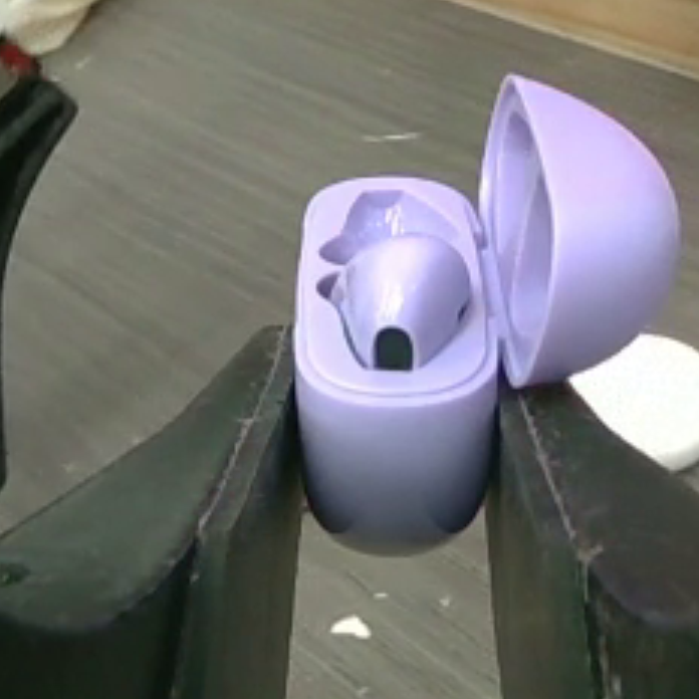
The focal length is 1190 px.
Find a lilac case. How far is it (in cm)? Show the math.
Location: (525, 290)
Edges: (304, 456), (610, 118)
Size in pixels = √((610 − 304)² + (456 − 118)²) = 456 px
True size ≈ 4.5 cm
Depth = focal length × true size ÷ size in pixels = 1190 × 4.5 ÷ 456 = 11.7 cm
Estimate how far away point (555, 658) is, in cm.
7.4
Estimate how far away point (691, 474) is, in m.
0.36
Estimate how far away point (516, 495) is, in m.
0.10
